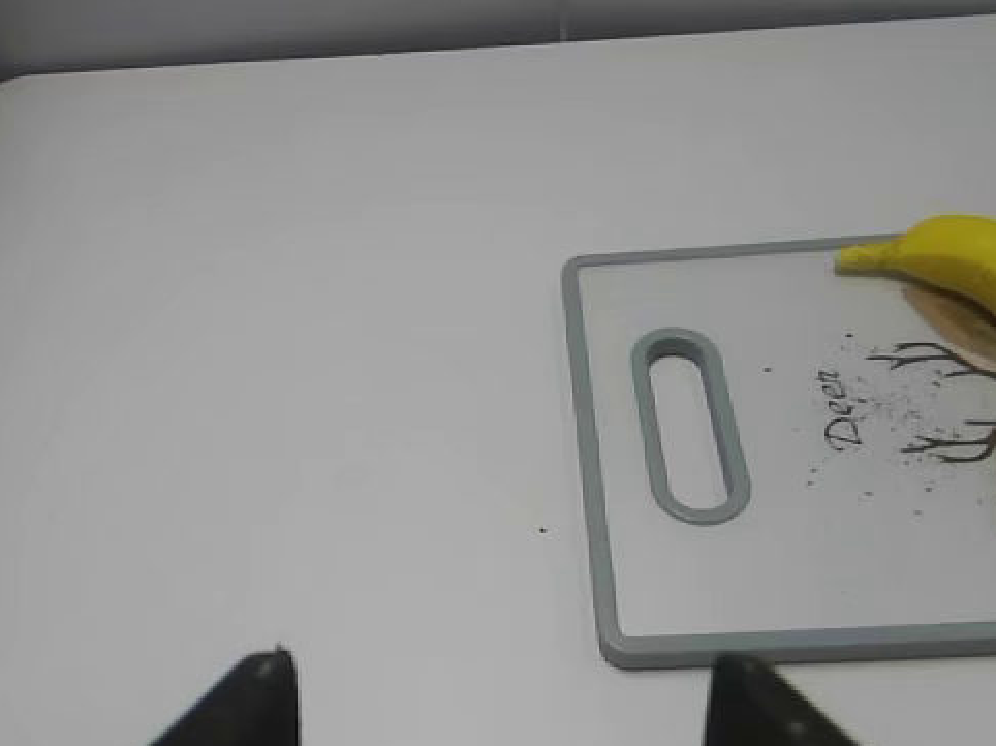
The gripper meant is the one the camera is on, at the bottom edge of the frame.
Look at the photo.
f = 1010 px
How far would the fingers have to move in a straight line to touch the board at pixel [811, 598]?
(A) 53 centimeters (B) 29 centimeters (C) 9 centimeters (D) 16 centimeters
-> B
